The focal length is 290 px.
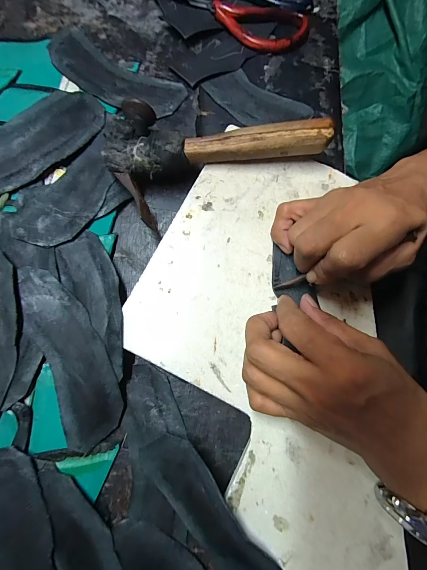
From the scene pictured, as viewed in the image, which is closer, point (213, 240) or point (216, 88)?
point (213, 240)

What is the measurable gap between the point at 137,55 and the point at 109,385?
333mm

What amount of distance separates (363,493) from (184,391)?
5.78 inches

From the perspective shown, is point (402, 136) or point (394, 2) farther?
point (402, 136)

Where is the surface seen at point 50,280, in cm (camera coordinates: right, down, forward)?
(-13.4, -0.4, 23.4)

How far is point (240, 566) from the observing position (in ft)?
0.654

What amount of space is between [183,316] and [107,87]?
24.9 centimetres

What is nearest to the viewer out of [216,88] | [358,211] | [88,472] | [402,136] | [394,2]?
[358,211]

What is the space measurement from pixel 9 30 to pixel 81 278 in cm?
30.1

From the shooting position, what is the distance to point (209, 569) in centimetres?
20.7

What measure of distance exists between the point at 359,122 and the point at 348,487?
0.933m

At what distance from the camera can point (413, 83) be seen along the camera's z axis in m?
0.781

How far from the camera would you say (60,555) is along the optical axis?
7.84 inches

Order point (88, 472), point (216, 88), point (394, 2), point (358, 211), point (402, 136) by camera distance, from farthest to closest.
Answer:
point (402, 136) → point (394, 2) → point (216, 88) → point (88, 472) → point (358, 211)

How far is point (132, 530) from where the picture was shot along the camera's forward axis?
212mm

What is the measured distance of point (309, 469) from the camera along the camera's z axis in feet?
0.669

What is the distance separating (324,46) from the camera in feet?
1.010

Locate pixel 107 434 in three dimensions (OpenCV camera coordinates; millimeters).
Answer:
(-83, 117, 224)

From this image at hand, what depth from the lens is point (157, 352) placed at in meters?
0.222

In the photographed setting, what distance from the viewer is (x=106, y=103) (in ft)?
0.939

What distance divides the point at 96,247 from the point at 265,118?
0.211 meters

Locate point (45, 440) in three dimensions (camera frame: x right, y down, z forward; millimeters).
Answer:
(-128, 119, 218)

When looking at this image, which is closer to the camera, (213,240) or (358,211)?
(358,211)
